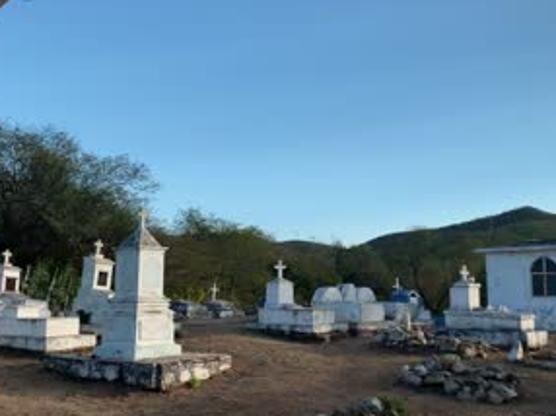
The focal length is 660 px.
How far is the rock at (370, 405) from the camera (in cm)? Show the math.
Opposite edges: (357, 405), (384, 405)
True size: about 33.2 cm
Size in pixels = 384 - 357 = 27 px
Distance = focal length * true size / size in pixels = 660 * 33.2 / 27 = 811.6 cm
